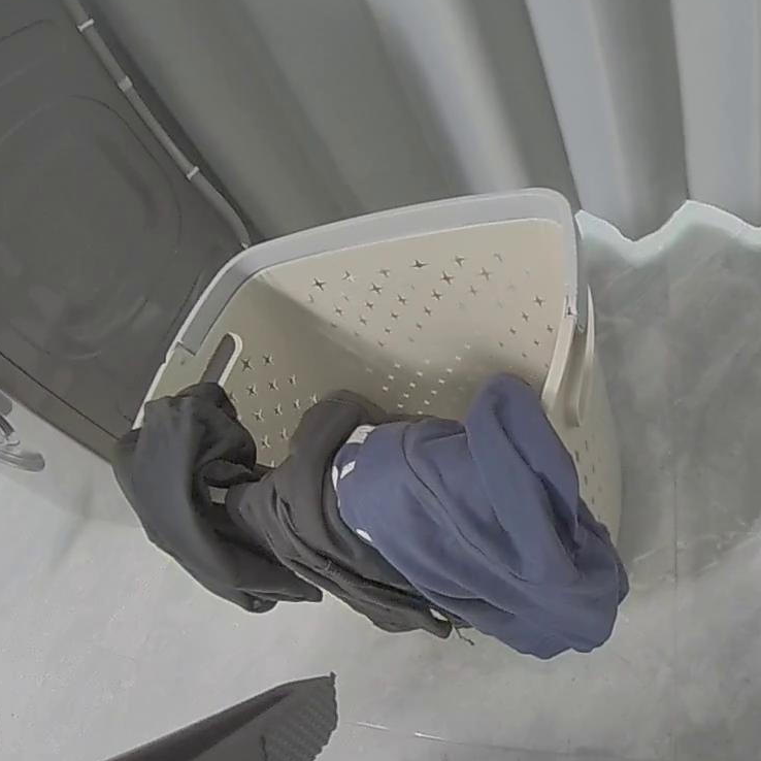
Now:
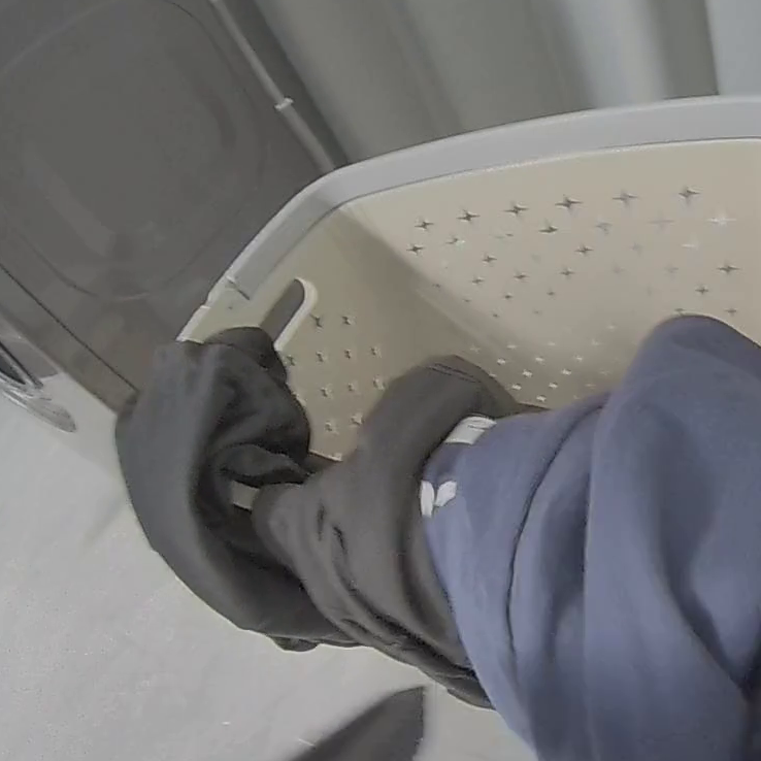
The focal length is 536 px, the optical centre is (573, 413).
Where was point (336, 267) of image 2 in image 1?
[256, 321]
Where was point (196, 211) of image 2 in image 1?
[132, 277]
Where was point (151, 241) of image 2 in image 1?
[99, 308]
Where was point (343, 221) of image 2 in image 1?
[257, 285]
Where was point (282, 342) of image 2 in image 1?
[224, 384]
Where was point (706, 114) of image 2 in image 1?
[503, 204]
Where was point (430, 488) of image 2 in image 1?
[337, 471]
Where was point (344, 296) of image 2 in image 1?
[264, 342]
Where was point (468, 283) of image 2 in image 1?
[357, 323]
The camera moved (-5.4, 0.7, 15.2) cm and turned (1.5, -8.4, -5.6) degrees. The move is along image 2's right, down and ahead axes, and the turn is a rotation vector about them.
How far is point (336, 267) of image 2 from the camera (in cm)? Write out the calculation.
Same point in image 1: (256, 321)
Lens distortion: too large to triangulate
Depth: about 39.8 cm
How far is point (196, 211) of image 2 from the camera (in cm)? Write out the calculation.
Same point in image 1: (132, 277)
Lens distortion: too large to triangulate
Depth: about 46.3 cm
